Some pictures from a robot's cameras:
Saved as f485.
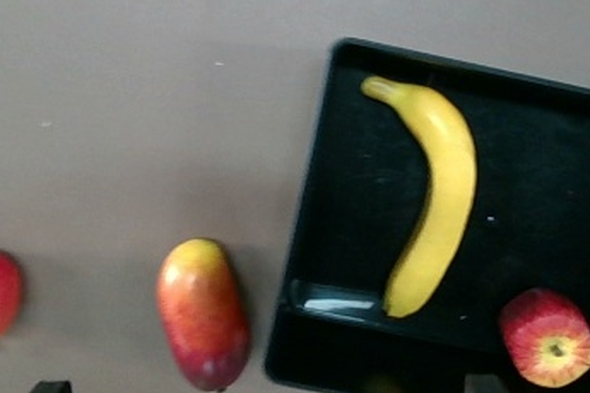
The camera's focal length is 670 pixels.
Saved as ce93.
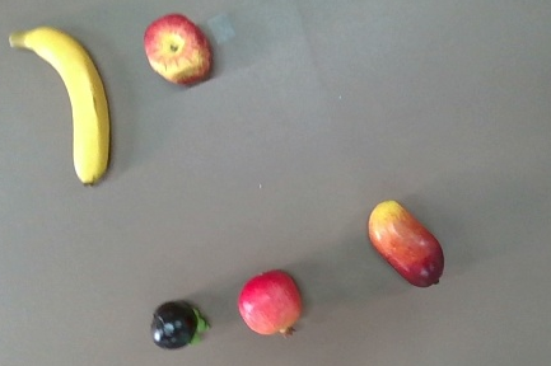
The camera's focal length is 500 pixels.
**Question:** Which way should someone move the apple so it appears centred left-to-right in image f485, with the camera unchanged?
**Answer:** left

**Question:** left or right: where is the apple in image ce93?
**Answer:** left

